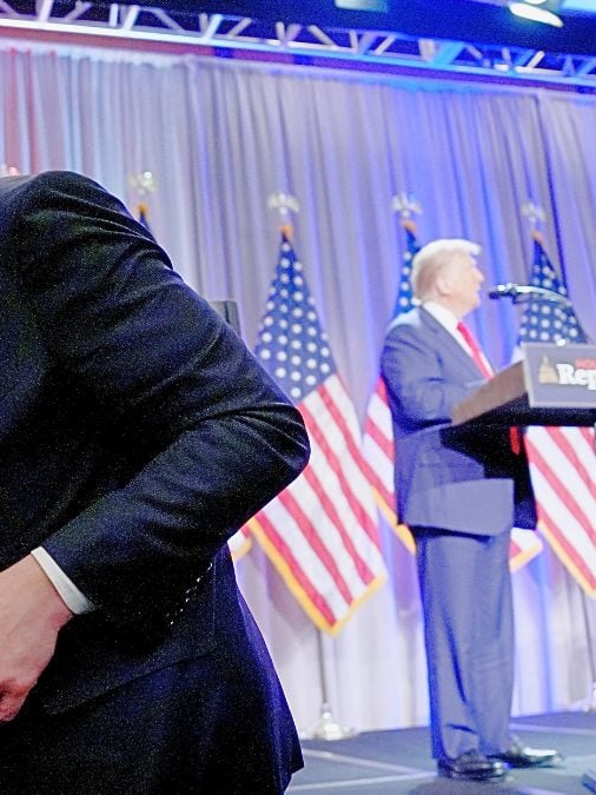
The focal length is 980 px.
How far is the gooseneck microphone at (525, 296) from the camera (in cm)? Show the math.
Opposite edges: (489, 292), (570, 303)
True span parallel to the image plane ≈ 24.8 cm
Span in the image = √((570 − 489)² + (303 − 292)²) = 82 px
Distance from the camera = focal length × true span ÷ span in the image = 980 × 24.8 ÷ 82 = 296.4 cm
